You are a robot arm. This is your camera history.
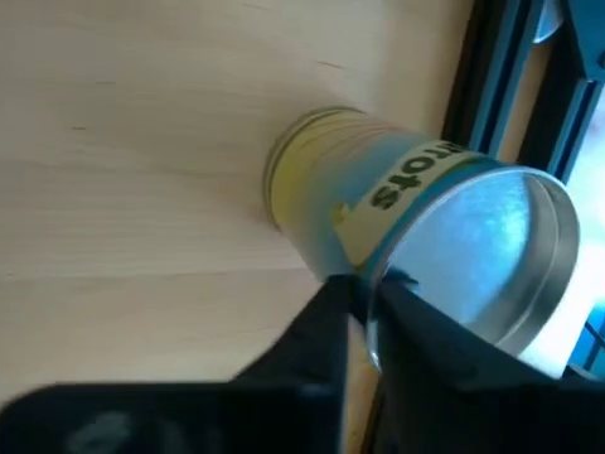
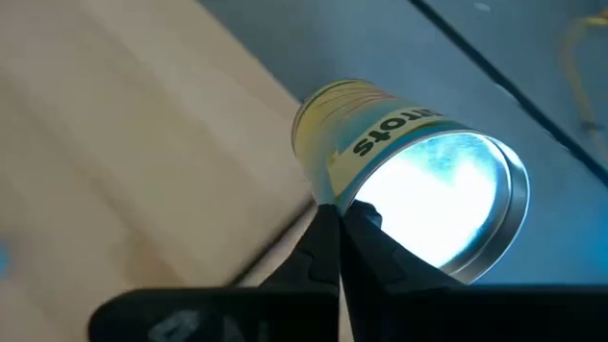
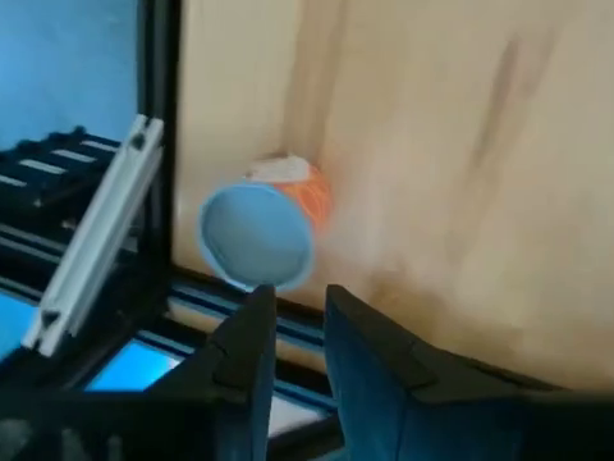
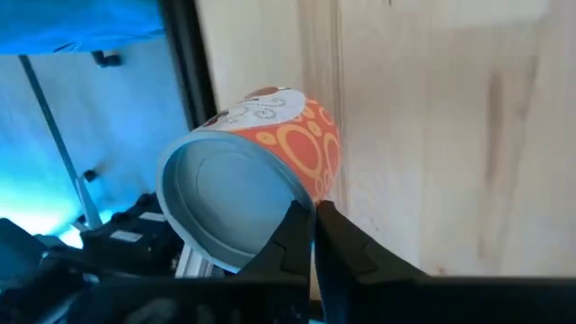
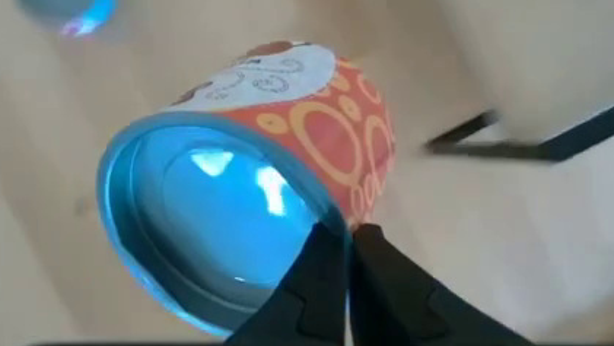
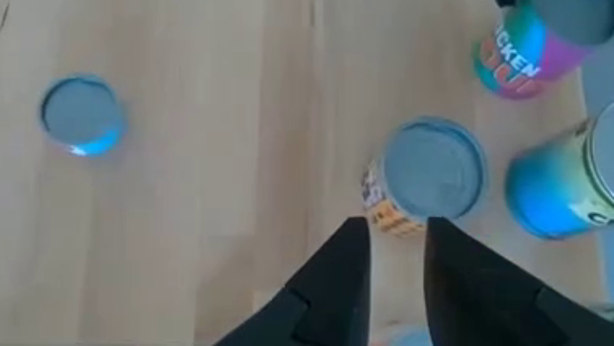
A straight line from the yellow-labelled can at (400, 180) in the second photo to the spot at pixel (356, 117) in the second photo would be 3.1cm long.
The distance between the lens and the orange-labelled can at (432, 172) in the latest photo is 30.1cm.
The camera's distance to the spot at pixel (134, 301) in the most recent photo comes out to 45.6cm.
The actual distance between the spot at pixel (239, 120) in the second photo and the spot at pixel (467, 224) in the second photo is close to 24.0cm.
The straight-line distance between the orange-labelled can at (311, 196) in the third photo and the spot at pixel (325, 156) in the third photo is 3.7cm.
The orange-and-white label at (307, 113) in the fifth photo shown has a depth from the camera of 10.9cm.
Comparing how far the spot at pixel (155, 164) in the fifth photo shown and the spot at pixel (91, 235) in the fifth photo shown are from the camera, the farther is the spot at pixel (91, 235) in the fifth photo shown.
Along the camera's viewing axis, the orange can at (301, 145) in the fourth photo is 10.1cm out.
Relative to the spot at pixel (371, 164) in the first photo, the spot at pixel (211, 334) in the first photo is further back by 8.4cm.
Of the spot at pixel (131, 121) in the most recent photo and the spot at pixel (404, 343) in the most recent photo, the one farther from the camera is the spot at pixel (131, 121) in the most recent photo.
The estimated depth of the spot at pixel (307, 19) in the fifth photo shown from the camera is 38.1cm.
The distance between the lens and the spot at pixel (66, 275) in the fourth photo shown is 35.0cm.
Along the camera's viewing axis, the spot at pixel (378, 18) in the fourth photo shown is 16.0cm out.
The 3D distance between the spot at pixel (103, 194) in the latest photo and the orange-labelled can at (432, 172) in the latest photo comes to 30.6cm.
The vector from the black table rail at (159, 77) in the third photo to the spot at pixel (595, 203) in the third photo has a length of 25.3cm.
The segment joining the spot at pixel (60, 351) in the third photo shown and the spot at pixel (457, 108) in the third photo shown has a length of 24.7cm.
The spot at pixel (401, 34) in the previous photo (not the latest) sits 38.6cm from the camera.
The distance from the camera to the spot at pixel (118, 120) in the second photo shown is 29.8cm.
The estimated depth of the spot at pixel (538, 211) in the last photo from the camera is 32.8cm.
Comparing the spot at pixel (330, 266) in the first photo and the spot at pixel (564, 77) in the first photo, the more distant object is the spot at pixel (564, 77) in the first photo.
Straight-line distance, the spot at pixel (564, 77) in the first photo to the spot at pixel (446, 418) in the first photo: 20.8cm.
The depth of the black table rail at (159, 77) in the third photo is 24.7cm.
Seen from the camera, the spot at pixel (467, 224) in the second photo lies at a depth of 13.9cm.
